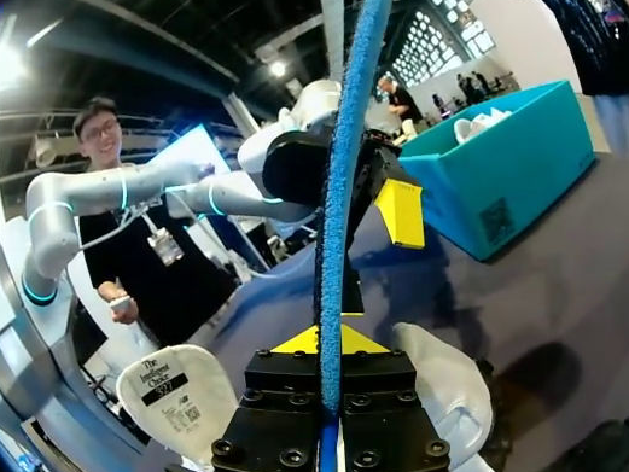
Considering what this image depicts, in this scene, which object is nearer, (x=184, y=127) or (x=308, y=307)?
(x=308, y=307)

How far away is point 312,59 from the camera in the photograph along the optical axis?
6008 millimetres

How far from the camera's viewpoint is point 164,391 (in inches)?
4.49

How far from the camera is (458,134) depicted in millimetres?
468

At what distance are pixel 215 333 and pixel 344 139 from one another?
718 mm

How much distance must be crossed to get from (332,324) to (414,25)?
338.99 inches

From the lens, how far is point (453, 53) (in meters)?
4.900

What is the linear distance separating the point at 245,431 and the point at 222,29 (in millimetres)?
5944

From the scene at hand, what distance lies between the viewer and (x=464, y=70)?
194.19 inches

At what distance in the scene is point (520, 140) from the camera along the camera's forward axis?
21.0 cm

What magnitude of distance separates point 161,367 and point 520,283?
0.310 metres

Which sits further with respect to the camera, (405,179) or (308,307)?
(308,307)

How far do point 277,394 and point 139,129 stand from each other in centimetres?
695.5

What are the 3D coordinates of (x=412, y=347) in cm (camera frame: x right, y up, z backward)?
(4.1, -4.7, -9.5)

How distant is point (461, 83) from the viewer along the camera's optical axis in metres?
5.120

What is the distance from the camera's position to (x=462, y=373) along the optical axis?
3.42 inches

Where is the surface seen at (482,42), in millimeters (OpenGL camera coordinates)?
(4140, 4934, -3945)

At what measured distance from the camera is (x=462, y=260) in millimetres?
292

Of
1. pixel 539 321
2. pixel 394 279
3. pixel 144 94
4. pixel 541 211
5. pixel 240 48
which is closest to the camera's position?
pixel 539 321

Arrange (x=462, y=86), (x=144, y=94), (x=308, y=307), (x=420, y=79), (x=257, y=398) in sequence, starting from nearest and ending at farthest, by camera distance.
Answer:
(x=257, y=398) < (x=308, y=307) < (x=144, y=94) < (x=462, y=86) < (x=420, y=79)

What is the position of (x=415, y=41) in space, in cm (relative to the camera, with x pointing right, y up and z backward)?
(295.1, 591.3, -557.2)

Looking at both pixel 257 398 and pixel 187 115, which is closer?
pixel 257 398

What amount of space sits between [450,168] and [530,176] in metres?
0.122
